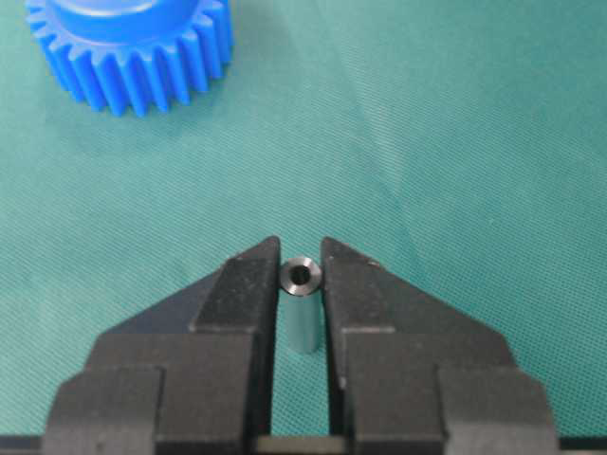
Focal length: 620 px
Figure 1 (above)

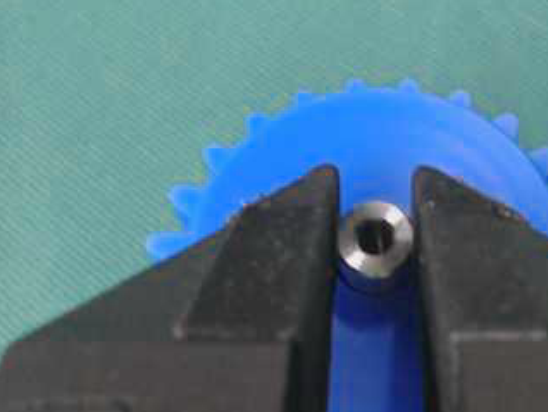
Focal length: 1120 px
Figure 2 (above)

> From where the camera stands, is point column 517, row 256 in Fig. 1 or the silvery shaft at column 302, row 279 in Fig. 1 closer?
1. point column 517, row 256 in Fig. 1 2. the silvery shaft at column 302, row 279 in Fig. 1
2
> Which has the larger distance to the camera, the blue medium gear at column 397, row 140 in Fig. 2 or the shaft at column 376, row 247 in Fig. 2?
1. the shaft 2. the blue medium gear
2
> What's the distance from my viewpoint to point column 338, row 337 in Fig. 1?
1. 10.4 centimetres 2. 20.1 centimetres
1
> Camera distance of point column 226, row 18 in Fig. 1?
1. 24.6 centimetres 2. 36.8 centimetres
1
